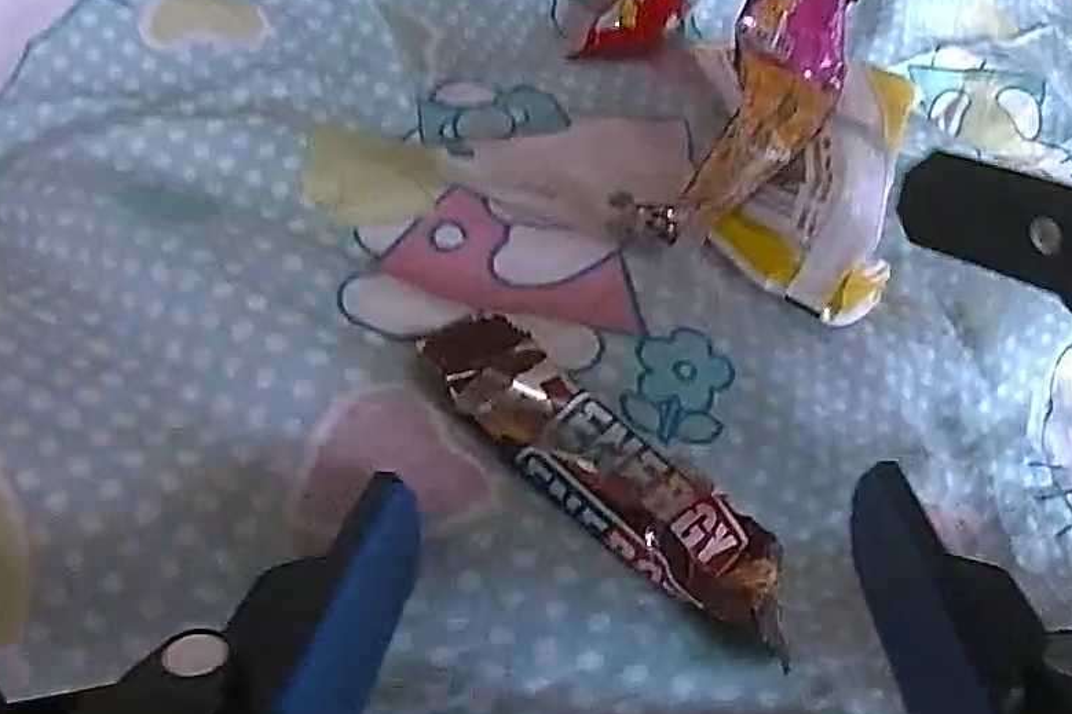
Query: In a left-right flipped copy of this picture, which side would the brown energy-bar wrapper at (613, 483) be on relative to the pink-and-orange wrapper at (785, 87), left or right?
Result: Right
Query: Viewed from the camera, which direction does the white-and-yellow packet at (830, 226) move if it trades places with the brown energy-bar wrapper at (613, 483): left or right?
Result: Left
